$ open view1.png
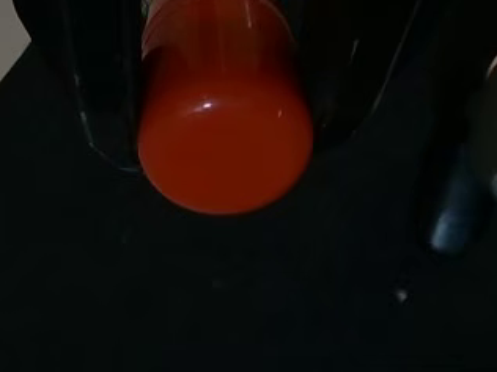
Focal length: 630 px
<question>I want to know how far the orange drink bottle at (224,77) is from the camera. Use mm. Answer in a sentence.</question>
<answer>Seen from the camera, the orange drink bottle at (224,77) lies at a depth of 78 millimeters.</answer>
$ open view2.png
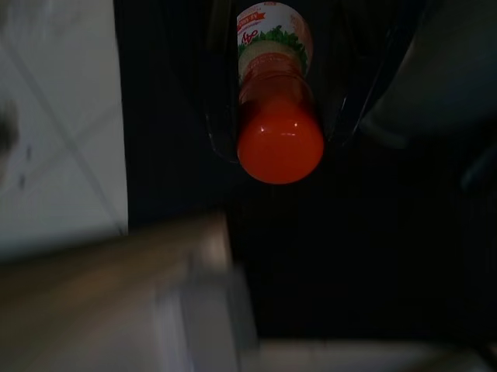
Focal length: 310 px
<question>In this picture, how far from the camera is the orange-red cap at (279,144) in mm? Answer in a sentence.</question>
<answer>The camera sees the orange-red cap at (279,144) at a depth of 81 millimeters.</answer>
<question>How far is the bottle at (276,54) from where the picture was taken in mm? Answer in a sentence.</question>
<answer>The range from the camera to the bottle at (276,54) is 105 millimeters.</answer>
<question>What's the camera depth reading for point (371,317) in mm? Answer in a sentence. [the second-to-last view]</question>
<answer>The distance between the camera and point (371,317) comes out to 626 millimeters.</answer>
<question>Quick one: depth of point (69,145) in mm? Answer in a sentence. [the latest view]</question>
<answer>The distance between the lens and point (69,145) is 745 millimeters.</answer>
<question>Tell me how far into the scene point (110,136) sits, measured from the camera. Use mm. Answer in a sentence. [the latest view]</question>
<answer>Relative to the camera, point (110,136) sits at a depth of 720 millimeters.</answer>
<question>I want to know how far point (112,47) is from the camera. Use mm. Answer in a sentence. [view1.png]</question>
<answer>The z-distance from the camera to point (112,47) is 71 millimeters.</answer>
